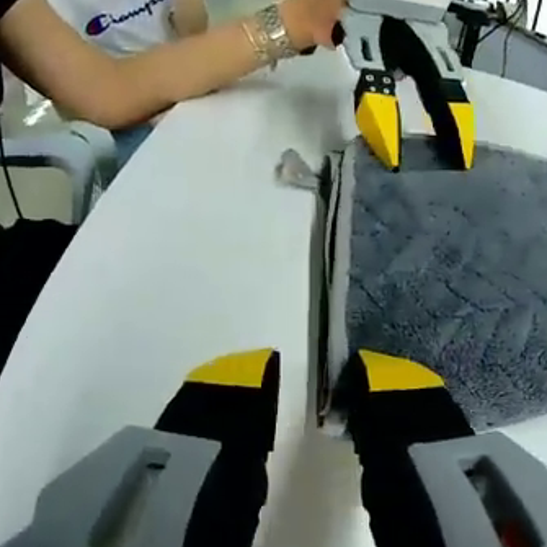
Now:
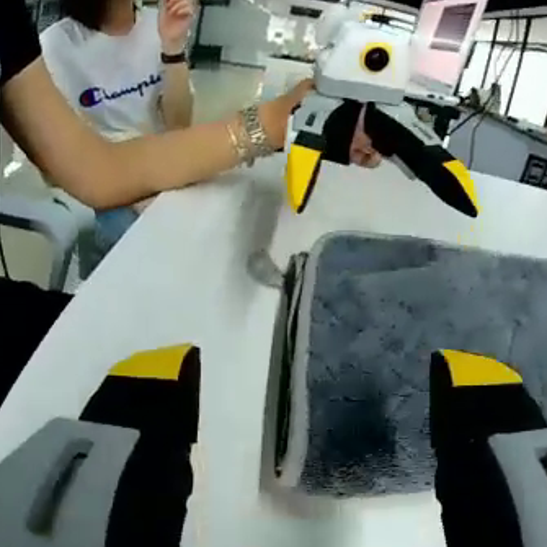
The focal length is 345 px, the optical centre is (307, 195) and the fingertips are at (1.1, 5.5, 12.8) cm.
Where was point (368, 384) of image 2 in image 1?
[418, 306]
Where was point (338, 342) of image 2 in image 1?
[384, 255]
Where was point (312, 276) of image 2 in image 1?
[350, 178]
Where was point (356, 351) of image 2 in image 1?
[404, 267]
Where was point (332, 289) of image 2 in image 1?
[374, 191]
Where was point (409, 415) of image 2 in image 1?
[468, 342]
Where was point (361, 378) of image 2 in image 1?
[410, 299]
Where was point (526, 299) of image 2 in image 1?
out of view
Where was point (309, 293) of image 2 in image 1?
[348, 198]
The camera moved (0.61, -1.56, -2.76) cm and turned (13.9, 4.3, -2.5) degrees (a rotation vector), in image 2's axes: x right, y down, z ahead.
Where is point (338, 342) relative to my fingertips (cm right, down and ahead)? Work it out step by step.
In image 1: (384, 255)
Lens distortion: small
Without the rotation = (384, 255) rotated by (-13.9, -4.3, 2.5) degrees = (357, 348)
Disparity in x = 357 - 338 = 19 px
Pixels from centre = 357 - 307 = 50 px
Depth = (focal length * move right - pixels from centre * move ahead) / disparity = (345 * 0.61 - 50 * (-2.76)) / 19 = (210.45 - (-138)) / 19 = 348.45 / 19 = 18.3 cm
Right of the camera: about 1.8 cm
Down from the camera: about 8.3 cm
Offset = (right, down, depth) - fingertips = (1.8, 8.3, 18.3) - (1.1, 5.5, 12.8) = (0.7, 2.8, 5.5) cm
Would the fingertips close on that exact spot? no
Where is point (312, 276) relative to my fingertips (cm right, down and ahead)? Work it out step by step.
In image 1: (350, 178)
Lens distortion: too large to triangulate
Estimated depth: about 22.5 cm
Right of the camera = (x - centre x) * depth / focal length = (312 - 307) * 22.5 / 345 = 0.3 cm
Down from the camera = (y - centre y) * depth / focal length = (276 - 195) * 22.5 / 345 = 5.3 cm
Offset = (right, down, depth) - fingertips = (0.3, 5.3, 22.5) - (1.1, 5.5, 12.8) = (-0.8, -0.2, 9.7) cm
Would the fingertips close on that exact spot? no
